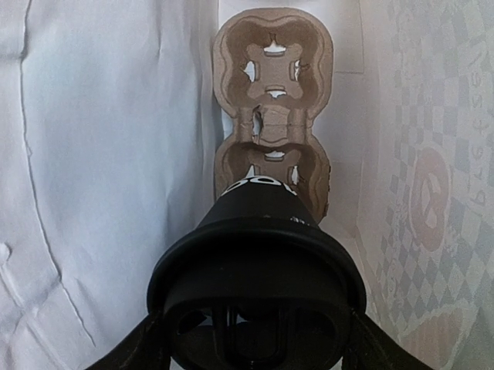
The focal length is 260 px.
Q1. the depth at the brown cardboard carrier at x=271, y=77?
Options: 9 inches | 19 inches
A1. 9 inches

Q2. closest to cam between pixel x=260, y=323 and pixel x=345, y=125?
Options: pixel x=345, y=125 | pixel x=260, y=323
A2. pixel x=260, y=323

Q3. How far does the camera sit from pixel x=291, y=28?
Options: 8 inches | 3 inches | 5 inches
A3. 8 inches

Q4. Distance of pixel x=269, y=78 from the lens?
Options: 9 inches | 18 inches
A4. 9 inches

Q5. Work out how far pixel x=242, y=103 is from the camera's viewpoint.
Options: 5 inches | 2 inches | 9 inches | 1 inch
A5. 9 inches

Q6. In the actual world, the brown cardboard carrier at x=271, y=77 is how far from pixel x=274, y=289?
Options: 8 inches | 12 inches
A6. 8 inches

